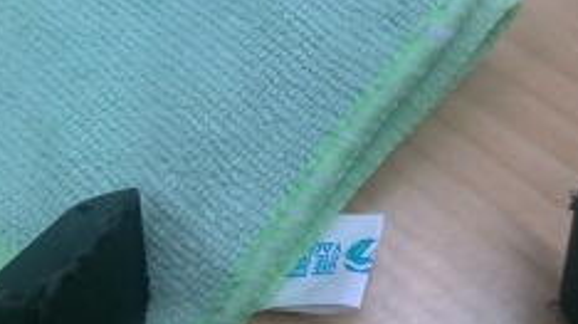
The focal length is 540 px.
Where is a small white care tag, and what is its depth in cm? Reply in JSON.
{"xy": [324, 285], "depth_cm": 9.9}
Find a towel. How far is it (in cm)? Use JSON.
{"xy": [193, 48], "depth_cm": 9.9}
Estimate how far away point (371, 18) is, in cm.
9.3
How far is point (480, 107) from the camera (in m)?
0.121
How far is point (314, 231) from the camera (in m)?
0.094
